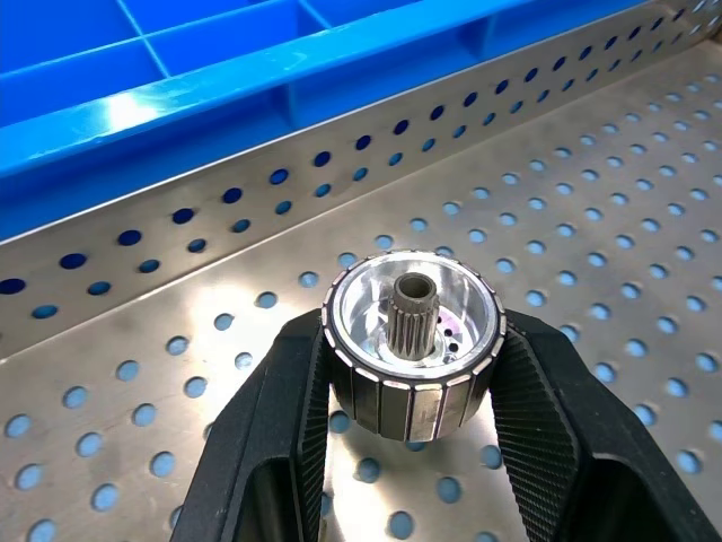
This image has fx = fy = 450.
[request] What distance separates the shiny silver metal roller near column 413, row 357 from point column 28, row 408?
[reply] 12.6 centimetres
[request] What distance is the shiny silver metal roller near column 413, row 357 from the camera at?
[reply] 8.6 centimetres
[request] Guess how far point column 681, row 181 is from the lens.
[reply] 20.2 centimetres
